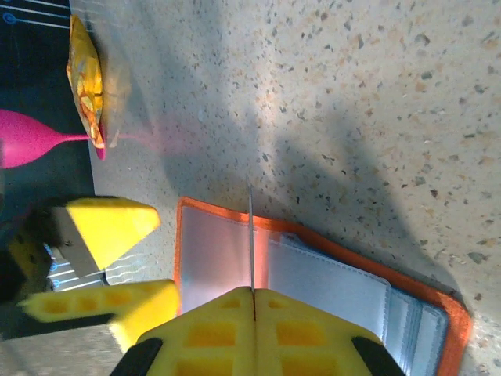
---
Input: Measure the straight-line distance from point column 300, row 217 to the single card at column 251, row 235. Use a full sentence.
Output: The vector from point column 300, row 217 to the single card at column 251, row 235 has a length of 2.6 cm.
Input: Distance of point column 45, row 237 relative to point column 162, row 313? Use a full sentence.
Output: Measured point to point, point column 162, row 313 and point column 45, row 237 are 12.6 cm apart.
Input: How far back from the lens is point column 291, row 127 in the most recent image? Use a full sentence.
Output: In camera coordinates, point column 291, row 127 in the most recent image has a depth of 13.9 cm.
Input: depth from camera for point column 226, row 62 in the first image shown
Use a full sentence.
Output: Looking through the camera, point column 226, row 62 in the first image shown is about 17.3 cm away.
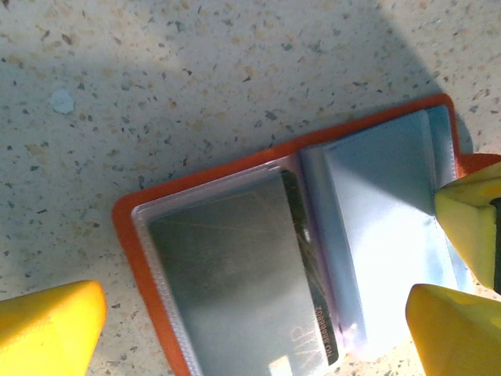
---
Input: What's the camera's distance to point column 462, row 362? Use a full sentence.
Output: From where the picture was taken, point column 462, row 362 is about 7.1 cm away.
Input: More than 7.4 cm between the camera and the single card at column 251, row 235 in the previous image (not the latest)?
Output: Yes
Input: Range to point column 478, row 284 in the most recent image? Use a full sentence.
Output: The z-distance from the camera to point column 478, row 284 in the most recent image is 15.5 cm.
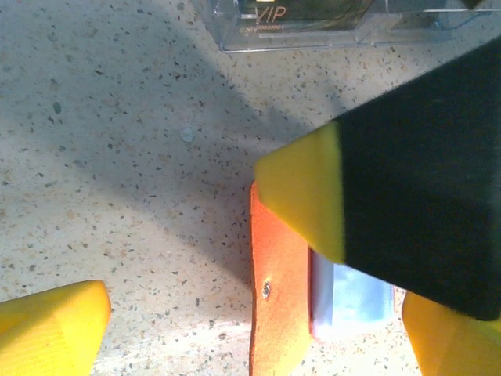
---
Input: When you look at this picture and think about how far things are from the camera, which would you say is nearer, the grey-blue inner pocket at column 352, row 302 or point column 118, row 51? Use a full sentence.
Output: Of the grey-blue inner pocket at column 352, row 302 and point column 118, row 51, the one in front from the camera's view is point column 118, row 51.
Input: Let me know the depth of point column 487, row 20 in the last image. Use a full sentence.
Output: Measured from the camera, point column 487, row 20 in the last image is 26.4 cm away.
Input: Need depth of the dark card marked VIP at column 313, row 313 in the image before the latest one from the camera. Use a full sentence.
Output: By my estimate, the dark card marked VIP at column 313, row 313 in the image before the latest one is 12.5 cm from the camera.
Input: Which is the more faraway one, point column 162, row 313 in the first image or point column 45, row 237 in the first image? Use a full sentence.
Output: Between point column 162, row 313 in the first image and point column 45, row 237 in the first image, the object deeper in the scene is point column 45, row 237 in the first image.
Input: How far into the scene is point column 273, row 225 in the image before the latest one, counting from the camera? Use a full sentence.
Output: Relative to the camera, point column 273, row 225 in the image before the latest one sits at a depth of 11.6 cm.
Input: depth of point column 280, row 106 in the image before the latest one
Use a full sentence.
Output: The scene depth at point column 280, row 106 in the image before the latest one is 11.8 cm.
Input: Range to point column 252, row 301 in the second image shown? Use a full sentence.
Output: The depth of point column 252, row 301 in the second image shown is 11.6 cm.
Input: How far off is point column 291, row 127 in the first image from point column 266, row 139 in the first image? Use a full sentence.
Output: A straight line from point column 266, row 139 in the first image to point column 291, row 127 in the first image would be 1.8 cm long.
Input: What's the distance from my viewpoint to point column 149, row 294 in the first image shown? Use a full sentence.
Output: Point column 149, row 294 in the first image shown appears at a camera distance of 14.1 cm.
